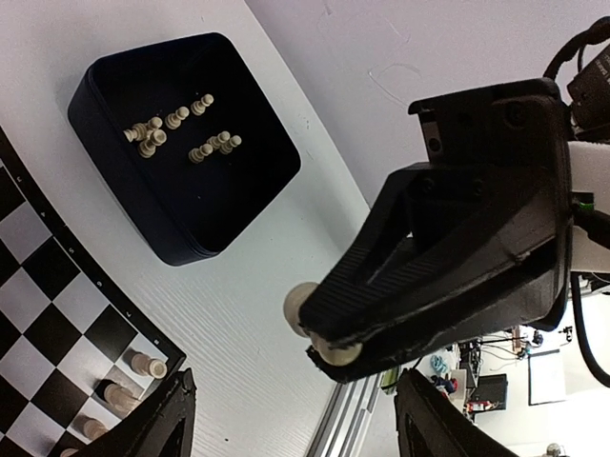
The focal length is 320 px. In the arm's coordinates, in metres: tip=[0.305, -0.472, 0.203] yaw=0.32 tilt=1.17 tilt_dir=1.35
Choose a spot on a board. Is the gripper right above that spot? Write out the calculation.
Board: pixel (72, 332)
Where the gripper would land: (108, 364)
Offset right in the picture ≈ -0.030 m
Offset up in the picture ≈ 0.017 m
Picture right, in the arm's axes = (cos(yaw), sin(yaw)) = (cos(0.32), sin(0.32)) = (0.949, 0.315)
Picture up, in the arm's axes = (-sin(yaw), cos(yaw)) = (-0.315, 0.949)
Move = offset right × picture right + offset up × picture up = -0.030 × (0.949, 0.315) + 0.017 × (-0.315, 0.949) = (-0.034, 0.007) m
New position = tip + move = (0.305, -0.472) + (-0.034, 0.007) = (0.271, -0.465) m
Distance to move = √((-0.034)² + 0.007²) = 0.035 m
Lined up (within 0.02 m)? 0.035 ≥ 0.02, so no
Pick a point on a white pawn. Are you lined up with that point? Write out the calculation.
White pawn: pixel (174, 119)
Where the gripper would land: (108, 364)
Offset right in the picture ≈ 0.008 m
Offset up in the picture ≈ 0.229 m
Picture right, in the arm's axes = (cos(yaw), sin(yaw)) = (cos(0.32), sin(0.32)) = (0.949, 0.315)
Picture up, in the arm's axes = (-sin(yaw), cos(yaw)) = (-0.315, 0.949)
Move = offset right × picture right + offset up × picture up = 0.008 × (0.949, 0.315) + 0.229 × (-0.315, 0.949) = (-0.065, 0.220) m
New position = tip + move = (0.305, -0.472) + (-0.065, 0.220) = (0.240, -0.252) m
Distance to move = √((-0.065)² + 0.220²) = 0.229 m
Lined up (within 0.02 m)? 0.229 ≥ 0.02, so no
